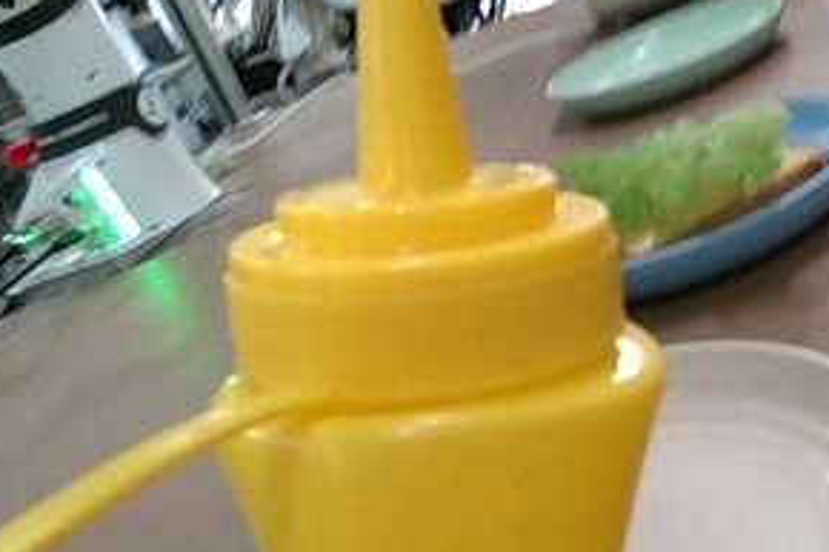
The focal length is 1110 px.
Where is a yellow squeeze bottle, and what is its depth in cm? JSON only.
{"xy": [438, 507], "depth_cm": 9.1}
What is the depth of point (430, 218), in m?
0.09
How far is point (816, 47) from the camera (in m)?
0.78
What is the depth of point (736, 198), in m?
0.50
